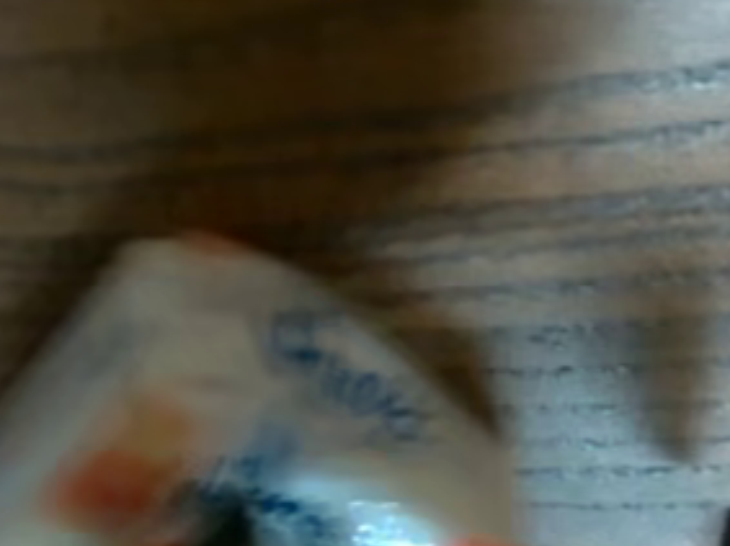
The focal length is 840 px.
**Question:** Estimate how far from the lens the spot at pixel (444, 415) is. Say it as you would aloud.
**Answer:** ten centimetres

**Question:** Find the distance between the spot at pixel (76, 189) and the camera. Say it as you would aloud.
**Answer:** ten centimetres

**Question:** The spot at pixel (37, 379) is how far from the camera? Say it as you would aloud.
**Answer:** eleven centimetres

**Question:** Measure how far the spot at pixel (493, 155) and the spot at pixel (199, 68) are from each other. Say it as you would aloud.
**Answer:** three centimetres

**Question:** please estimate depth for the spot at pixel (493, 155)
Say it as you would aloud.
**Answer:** nine centimetres

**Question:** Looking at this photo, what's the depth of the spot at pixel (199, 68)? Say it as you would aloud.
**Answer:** nine centimetres

